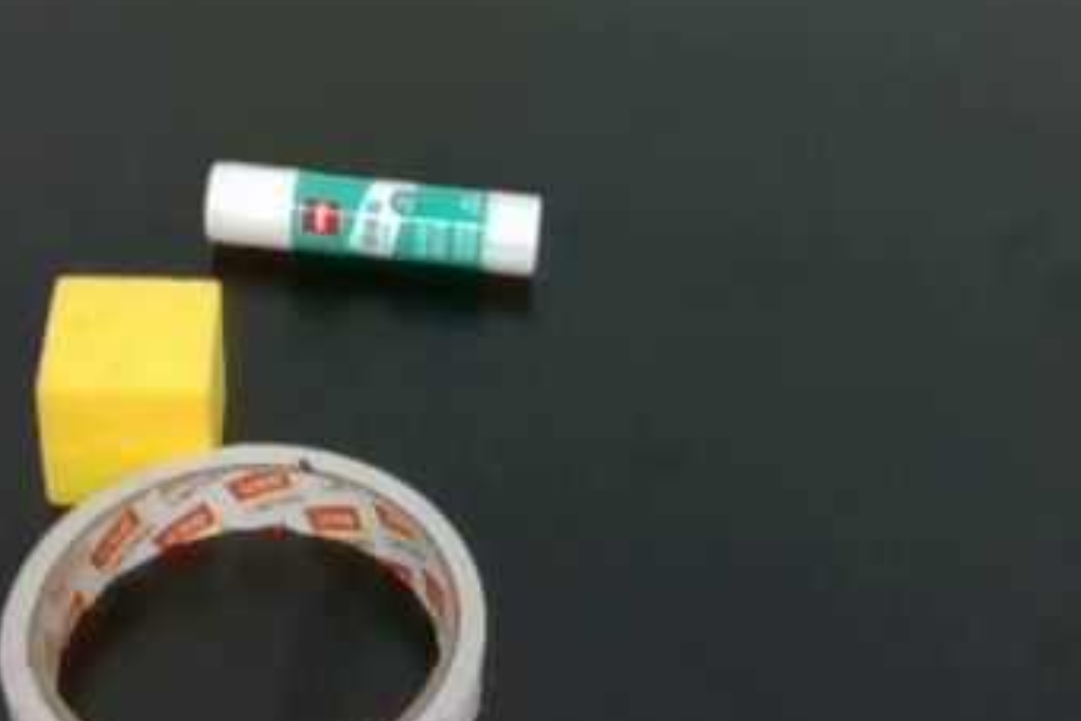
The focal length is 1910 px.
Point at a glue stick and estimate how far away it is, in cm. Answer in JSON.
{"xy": [259, 208], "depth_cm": 50.6}
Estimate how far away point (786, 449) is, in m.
0.478
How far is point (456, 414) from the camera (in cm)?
47.5
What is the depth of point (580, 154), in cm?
56.2
